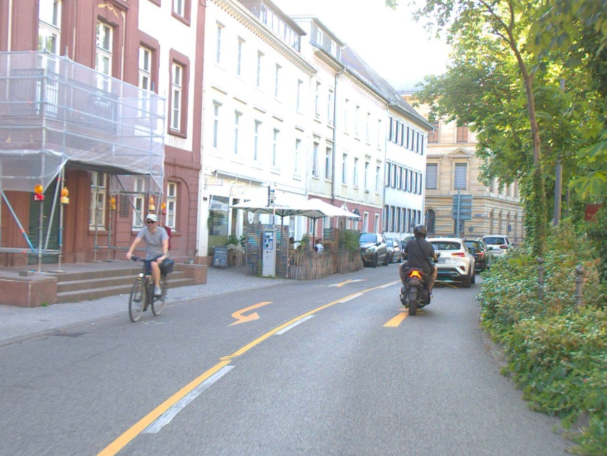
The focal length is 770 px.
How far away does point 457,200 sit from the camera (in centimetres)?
7049

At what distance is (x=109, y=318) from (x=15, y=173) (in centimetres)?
591

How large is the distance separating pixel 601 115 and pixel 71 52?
14207 mm

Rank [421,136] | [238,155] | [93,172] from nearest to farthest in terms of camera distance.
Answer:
[93,172], [238,155], [421,136]

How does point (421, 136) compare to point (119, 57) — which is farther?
point (421, 136)

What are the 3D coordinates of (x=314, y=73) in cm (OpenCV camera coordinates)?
(61, -836, 4391)

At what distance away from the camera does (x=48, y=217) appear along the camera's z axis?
64.4 feet

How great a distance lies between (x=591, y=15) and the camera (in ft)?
17.1

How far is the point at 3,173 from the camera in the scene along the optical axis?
56.0 ft

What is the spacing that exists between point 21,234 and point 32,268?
0.81m

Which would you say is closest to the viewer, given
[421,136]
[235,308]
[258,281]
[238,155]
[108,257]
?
[235,308]

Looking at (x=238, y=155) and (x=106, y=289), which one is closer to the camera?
(x=106, y=289)

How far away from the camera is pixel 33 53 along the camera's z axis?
53.1 ft

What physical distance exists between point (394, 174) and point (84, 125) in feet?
158

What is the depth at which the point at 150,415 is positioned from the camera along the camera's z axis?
653 centimetres

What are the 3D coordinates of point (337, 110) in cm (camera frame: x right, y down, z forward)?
(216, -703, 4833)

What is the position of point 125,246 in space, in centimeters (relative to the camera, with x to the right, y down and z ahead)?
(-538, 52, 2320)

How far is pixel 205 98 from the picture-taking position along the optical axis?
29.2m

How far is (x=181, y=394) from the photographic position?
23.8 ft

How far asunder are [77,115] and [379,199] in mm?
43720

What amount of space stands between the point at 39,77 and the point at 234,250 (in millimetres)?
16189

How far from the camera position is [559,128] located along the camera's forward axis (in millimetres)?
19354

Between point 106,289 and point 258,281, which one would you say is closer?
point 106,289
